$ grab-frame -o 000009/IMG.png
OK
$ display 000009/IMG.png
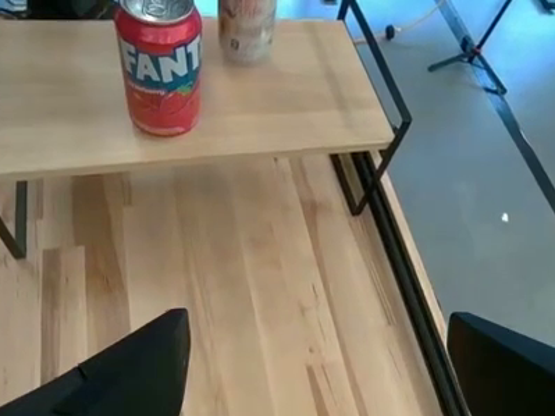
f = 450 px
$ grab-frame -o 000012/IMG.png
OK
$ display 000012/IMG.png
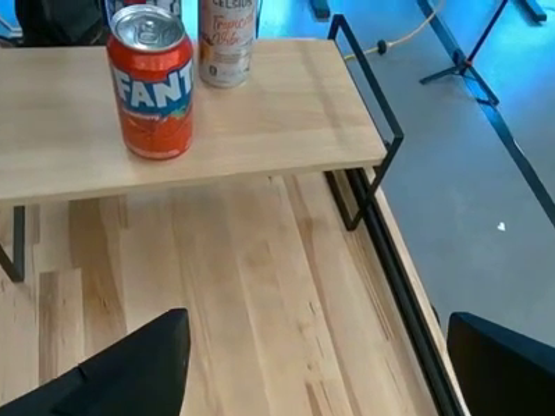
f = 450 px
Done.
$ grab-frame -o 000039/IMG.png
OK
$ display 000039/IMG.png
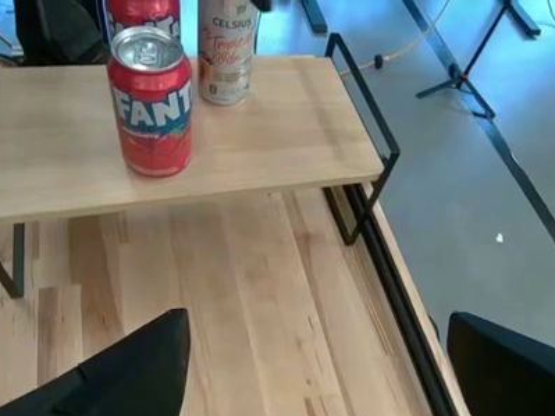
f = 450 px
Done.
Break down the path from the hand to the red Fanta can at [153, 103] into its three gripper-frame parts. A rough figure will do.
12 centimetres to the left, 4 centimetres up and 27 centimetres forward
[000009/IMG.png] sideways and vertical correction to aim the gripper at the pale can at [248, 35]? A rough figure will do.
5 centimetres to the left and 10 centimetres up
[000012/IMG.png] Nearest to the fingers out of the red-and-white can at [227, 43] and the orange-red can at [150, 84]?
The orange-red can
